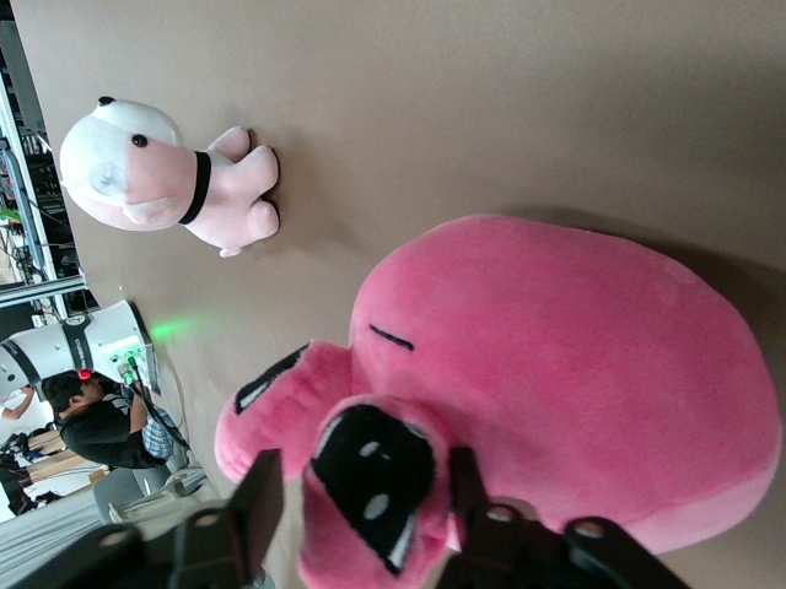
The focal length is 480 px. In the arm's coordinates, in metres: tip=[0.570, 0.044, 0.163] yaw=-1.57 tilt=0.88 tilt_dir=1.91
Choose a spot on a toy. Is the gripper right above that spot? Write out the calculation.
Toy: pixel (604, 385)
Going straight down, the gripper lands at: (593, 330)
Error right in the picture ≈ 0.056 m
Error up in the picture ≈ 0.039 m (measured parallel to the ground, though from here the point appears below the landing spot)
Picture right, in the arm's axes = (cos(yaw), sin(yaw)) = (cos(-1.57), sin(-1.57)) = (0.001, -1.000)
Picture up, in the arm's axes = (-sin(yaw), cos(yaw)) = (1.000, 0.001)
Move = error right × picture right + error up × picture up = 0.056 × (0.001, -1.000) + 0.039 × (1.000, 0.001) = (0.039, -0.056) m
Target = tip + move = (0.570, 0.044) + (0.039, -0.056) = (0.609, -0.012) m
Distance to move = √(0.039² + (-0.056)²) = 0.068 m
Lined up (within 0.02 m)? 0.068 ≥ 0.02, so no
